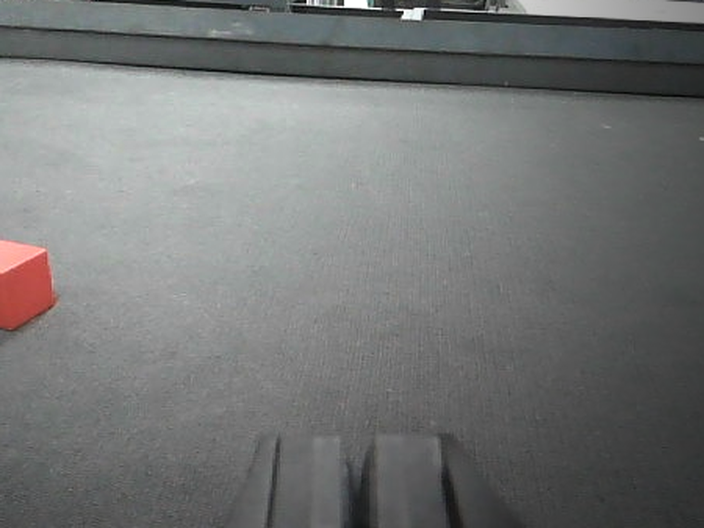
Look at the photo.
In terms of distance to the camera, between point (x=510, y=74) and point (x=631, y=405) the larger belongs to point (x=510, y=74).
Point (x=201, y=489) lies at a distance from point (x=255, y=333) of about 126 millimeters.
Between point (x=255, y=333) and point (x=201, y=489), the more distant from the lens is point (x=255, y=333).
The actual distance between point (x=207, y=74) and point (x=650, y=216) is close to 612 millimeters.
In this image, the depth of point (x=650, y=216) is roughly 601 millimeters.
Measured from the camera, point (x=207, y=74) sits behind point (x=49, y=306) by 563 millimeters.
